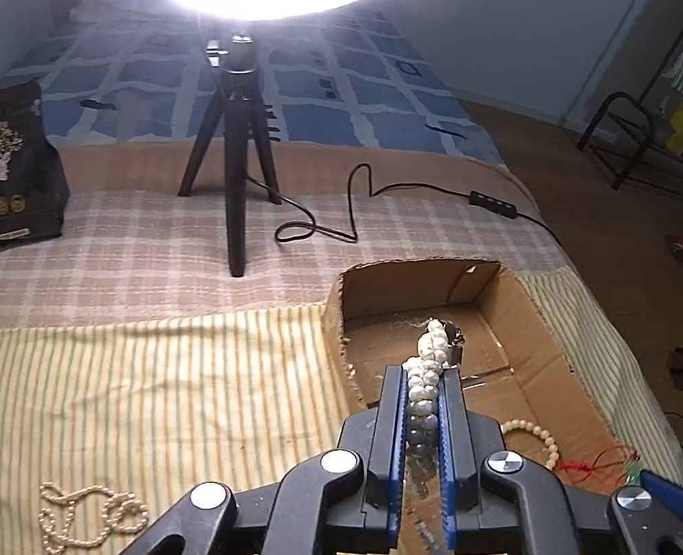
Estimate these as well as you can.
- sensor-to-spot at pixel (314, 2) distance: 26.1 cm
- distance from camera to the spot at pixel (129, 476): 23.7 cm
- estimated 3D distance, the spot at pixel (466, 483) to the spot at pixel (650, 270): 153.9 cm
- 3D distance between the spot at pixel (129, 476) and the spot at pixel (314, 2): 35.4 cm
- straight-line distance the spot at pixel (668, 148) to the spot at pixel (611, 7): 76.4 cm
